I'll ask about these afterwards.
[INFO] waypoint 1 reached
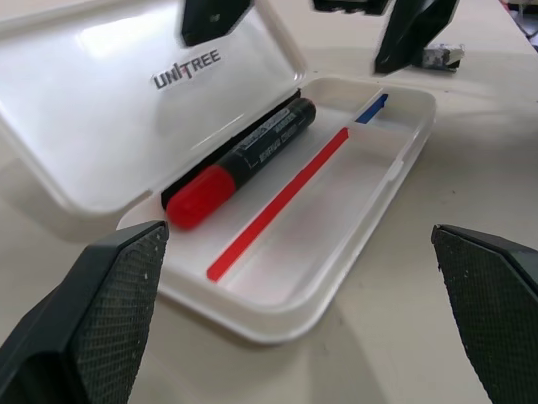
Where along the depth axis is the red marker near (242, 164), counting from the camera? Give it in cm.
Roughly 20.5 cm
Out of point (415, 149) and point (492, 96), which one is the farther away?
Point (492, 96)
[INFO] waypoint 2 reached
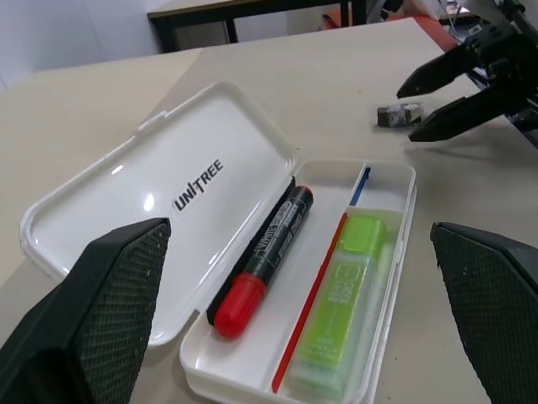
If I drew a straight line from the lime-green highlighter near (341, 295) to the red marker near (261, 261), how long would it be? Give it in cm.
Roughly 5.1 cm
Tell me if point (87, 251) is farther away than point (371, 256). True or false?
False
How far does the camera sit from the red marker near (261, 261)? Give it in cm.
Roughly 22.6 cm
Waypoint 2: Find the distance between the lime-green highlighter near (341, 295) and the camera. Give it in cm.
Roughly 19.9 cm
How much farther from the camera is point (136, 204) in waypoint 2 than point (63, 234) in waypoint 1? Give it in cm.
3.4 cm
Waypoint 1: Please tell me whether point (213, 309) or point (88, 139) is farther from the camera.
Point (88, 139)
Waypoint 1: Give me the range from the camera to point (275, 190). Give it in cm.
Roughly 21.0 cm
